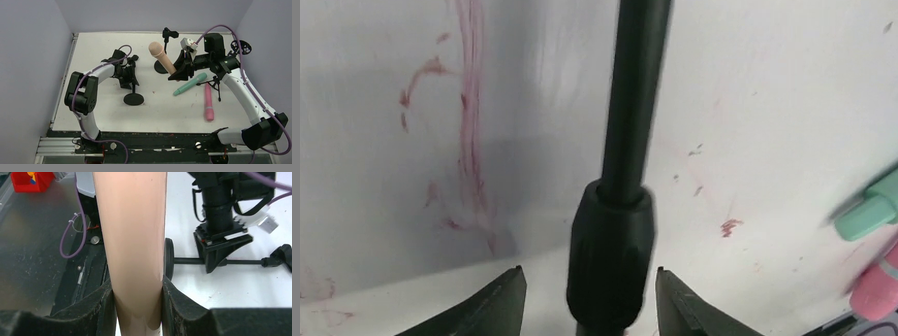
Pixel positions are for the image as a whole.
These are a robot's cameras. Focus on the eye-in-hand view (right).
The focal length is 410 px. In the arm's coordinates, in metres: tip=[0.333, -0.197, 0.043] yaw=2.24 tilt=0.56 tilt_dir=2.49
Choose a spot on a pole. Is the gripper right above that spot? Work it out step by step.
Pole: pixel (615, 224)
Going straight down, the gripper lands at: (559, 237)
Offset right in the picture ≈ -0.004 m
Offset up in the picture ≈ 0.047 m
Picture right, in the arm's axes = (cos(yaw), sin(yaw)) = (cos(2.24), sin(2.24)) = (-0.620, 0.784)
Picture up, in the arm's axes = (-sin(yaw), cos(yaw)) = (-0.784, -0.620)
Move = offset right × picture right + offset up × picture up = -0.004 × (-0.620, 0.784) + 0.047 × (-0.784, -0.620) = (-0.034, -0.032) m
New position = tip + move = (0.333, -0.197) + (-0.034, -0.032) = (0.299, -0.229) m
Length of the move = √((-0.034)² + (-0.032)²) = 0.047 m
Lined up (within 0.02 m)? 0.047 ≥ 0.02, so no
